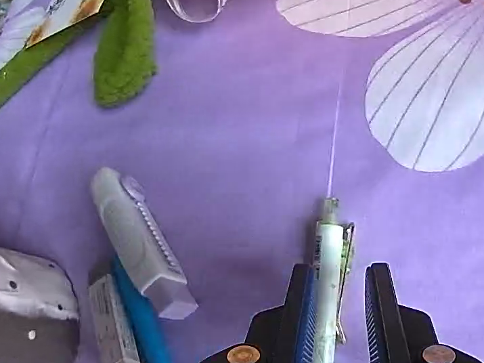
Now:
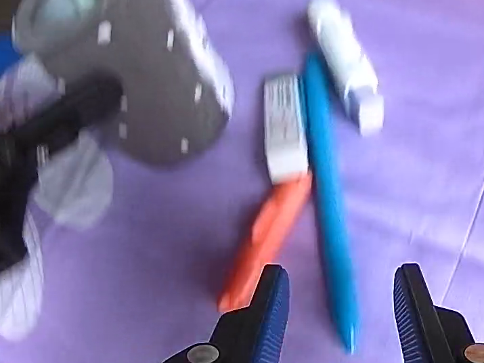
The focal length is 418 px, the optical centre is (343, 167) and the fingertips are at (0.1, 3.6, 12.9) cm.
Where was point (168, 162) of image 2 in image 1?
out of view
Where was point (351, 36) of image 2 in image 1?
[134, 212]
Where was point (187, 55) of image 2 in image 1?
[1, 313]
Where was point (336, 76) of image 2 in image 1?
[130, 275]
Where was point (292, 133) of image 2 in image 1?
[118, 350]
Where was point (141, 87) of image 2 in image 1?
out of view
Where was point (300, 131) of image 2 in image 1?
[126, 340]
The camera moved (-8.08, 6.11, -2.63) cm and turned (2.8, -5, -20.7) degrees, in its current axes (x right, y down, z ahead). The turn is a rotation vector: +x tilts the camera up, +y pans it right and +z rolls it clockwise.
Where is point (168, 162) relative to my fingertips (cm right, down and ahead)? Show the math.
In image 1: out of view, so can't triangulate
Depth ≈ 19.0 cm
Right of the camera ≈ -8.5 cm
Down from the camera ≈ -0.2 cm
Offset = (right, down, depth) − fingertips = (-8.5, -0.2, 19.0) − (0.1, 3.6, 12.9) = (-8.6, -3.8, 6.1) cm
Is that point where the fingertips would close? no
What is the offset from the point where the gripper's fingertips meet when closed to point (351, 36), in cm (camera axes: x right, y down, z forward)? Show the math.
In image 1: (134, 212)
Lens distortion: too large to triangulate
Depth ≈ 19.1 cm
Right of the camera ≈ 0.4 cm
Down from the camera ≈ -6.2 cm
Offset = (right, down, depth) − fingertips = (0.4, -6.2, 19.1) − (0.1, 3.6, 12.9) = (0.3, -9.8, 6.2) cm
Is that point where the fingertips would close? no
